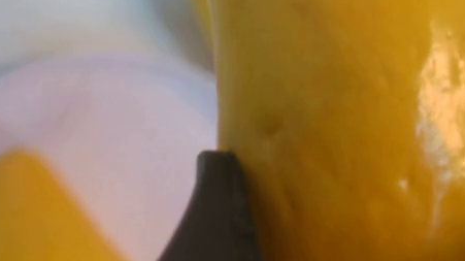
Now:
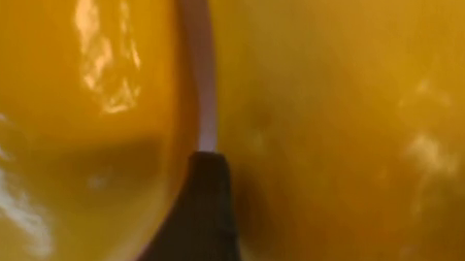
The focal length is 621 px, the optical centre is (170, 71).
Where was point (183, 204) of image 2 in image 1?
on the gripper
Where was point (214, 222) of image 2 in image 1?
on the gripper
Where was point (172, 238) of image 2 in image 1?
on the gripper
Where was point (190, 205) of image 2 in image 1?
on the gripper
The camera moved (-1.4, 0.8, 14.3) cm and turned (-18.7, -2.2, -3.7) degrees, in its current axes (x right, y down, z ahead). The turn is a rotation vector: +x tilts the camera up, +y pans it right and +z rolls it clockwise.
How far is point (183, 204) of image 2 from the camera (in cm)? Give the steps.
Match in image 1: it moves with the camera, so can't triangulate
Depth ~ 9.1 cm
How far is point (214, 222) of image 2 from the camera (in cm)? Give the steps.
Match in image 1: it moves with the camera, so can't triangulate
Depth ~ 8.5 cm
